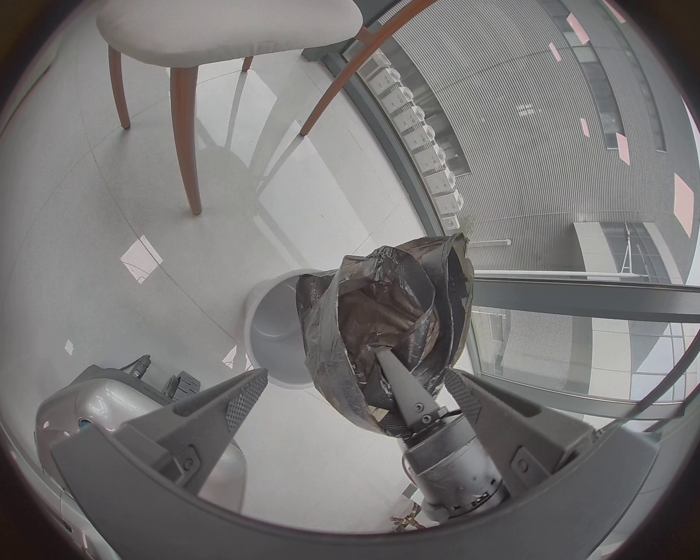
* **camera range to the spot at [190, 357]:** 0.357 m
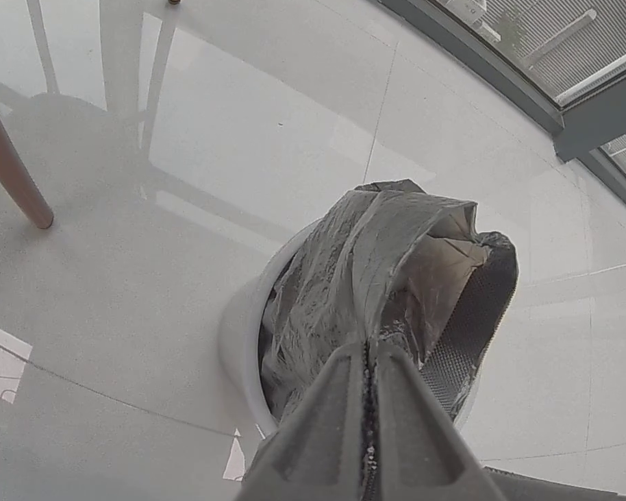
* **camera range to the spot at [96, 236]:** 0.396 m
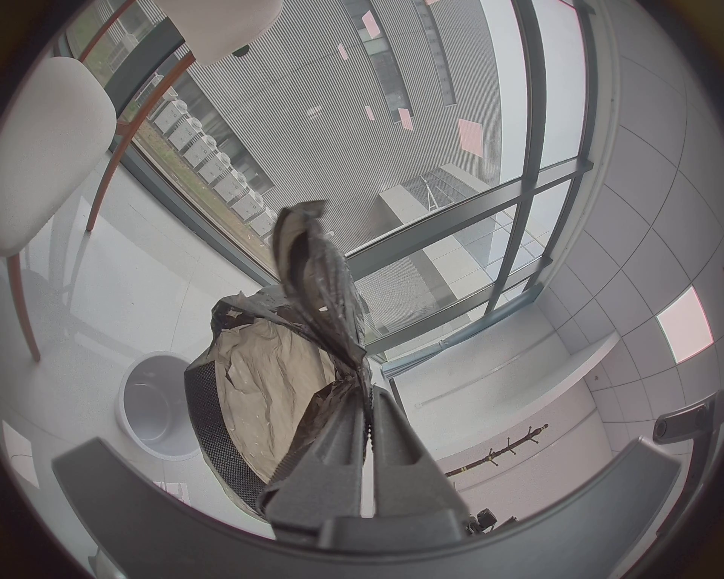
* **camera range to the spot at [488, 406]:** 2.355 m
